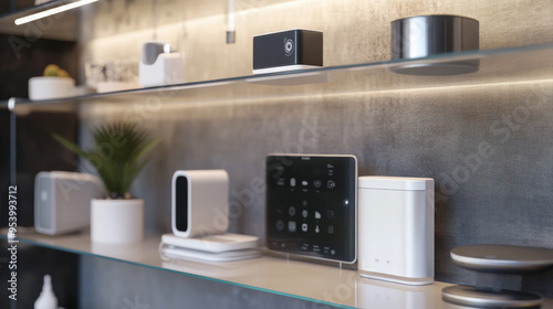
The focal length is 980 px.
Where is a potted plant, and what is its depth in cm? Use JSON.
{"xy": [116, 180], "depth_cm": 220.4}
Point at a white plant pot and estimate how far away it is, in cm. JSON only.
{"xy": [116, 221], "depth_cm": 216.3}
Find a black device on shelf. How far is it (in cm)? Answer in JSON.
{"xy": [312, 205], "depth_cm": 185.7}
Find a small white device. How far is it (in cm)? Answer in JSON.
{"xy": [396, 228], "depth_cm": 166.4}
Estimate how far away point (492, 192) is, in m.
1.666
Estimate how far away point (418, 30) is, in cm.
156.6
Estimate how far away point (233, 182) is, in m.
2.104
